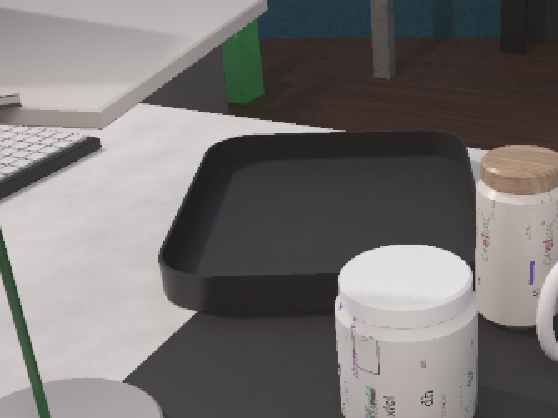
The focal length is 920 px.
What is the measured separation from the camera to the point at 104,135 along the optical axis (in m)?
1.076

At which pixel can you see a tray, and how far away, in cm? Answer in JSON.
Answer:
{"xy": [312, 213], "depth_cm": 83.3}

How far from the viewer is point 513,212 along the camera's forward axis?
0.591 meters

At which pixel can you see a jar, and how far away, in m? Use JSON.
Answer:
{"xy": [407, 343], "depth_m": 0.493}

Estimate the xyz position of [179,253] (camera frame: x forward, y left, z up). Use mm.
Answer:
(781, 82, -38)

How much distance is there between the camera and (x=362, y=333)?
50.4 centimetres

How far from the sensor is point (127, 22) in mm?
465

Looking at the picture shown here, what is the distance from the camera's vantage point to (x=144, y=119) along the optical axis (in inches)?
44.08

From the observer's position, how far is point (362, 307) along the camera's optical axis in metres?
0.500

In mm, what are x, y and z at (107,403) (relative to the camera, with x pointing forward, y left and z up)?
(589, 106, -122)

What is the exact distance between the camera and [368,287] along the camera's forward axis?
0.512 meters

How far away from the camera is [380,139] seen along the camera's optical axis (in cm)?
94.0
